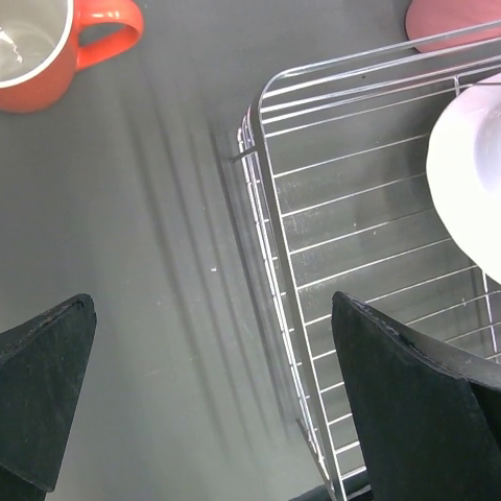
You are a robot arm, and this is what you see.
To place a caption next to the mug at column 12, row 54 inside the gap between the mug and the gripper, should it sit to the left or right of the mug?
right
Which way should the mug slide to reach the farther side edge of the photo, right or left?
right
